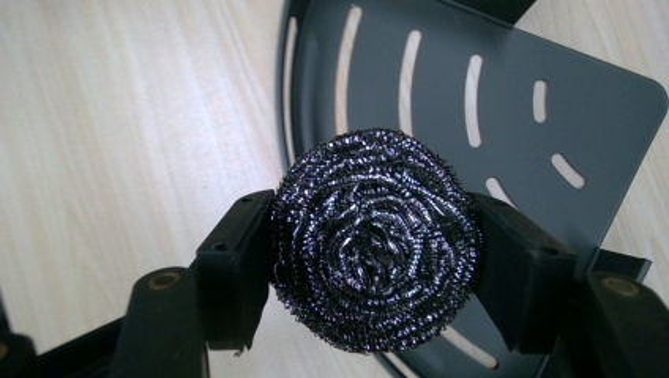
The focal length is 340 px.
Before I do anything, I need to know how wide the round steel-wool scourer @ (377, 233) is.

47 millimetres

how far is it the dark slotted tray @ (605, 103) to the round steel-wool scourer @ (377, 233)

208 millimetres

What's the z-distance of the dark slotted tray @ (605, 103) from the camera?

202 millimetres

